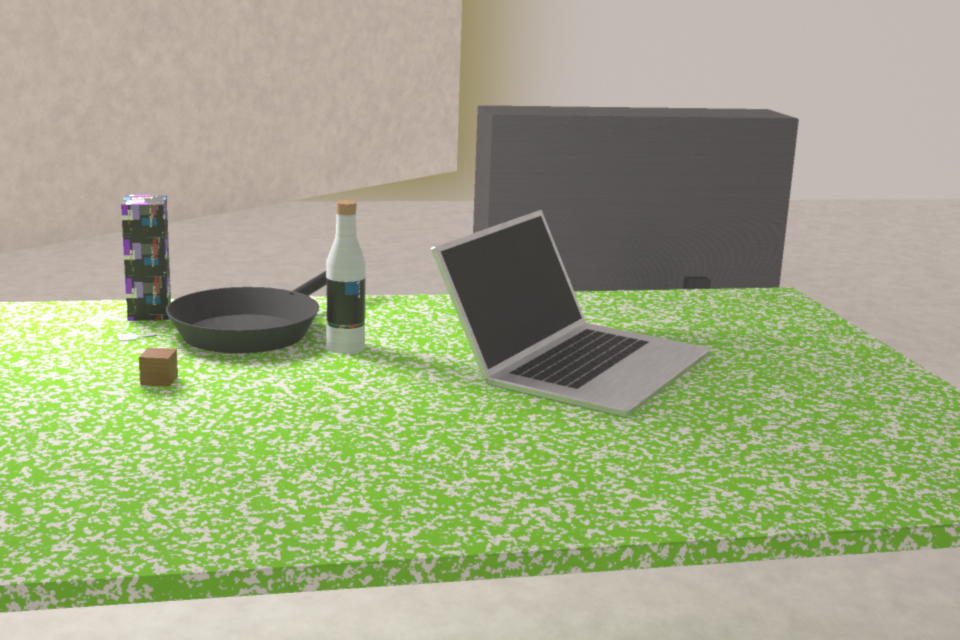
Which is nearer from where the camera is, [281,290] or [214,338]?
[214,338]

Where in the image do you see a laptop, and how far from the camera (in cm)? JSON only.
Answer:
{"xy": [549, 325], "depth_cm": 189.1}

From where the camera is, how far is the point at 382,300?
6.923 ft

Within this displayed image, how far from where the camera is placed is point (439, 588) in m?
2.59

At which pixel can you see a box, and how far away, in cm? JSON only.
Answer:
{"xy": [146, 257], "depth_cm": 191.6}

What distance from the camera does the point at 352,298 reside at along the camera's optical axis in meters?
1.80

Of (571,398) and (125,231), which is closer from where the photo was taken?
(571,398)

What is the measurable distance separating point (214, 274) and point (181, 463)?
11.947 feet

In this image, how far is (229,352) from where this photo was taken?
180.7 cm

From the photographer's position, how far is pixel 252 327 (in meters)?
1.92

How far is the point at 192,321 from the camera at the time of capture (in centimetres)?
192.7

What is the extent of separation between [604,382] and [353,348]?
0.40 m

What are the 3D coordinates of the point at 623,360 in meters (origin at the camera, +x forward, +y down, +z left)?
(1.809, 0.062, -0.219)

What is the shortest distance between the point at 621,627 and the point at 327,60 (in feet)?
15.11

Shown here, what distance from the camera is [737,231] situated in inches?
132.36

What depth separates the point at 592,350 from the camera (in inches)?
72.79

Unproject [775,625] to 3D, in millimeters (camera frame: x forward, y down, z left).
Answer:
(2499, 644, -623)

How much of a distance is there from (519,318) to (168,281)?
0.60m
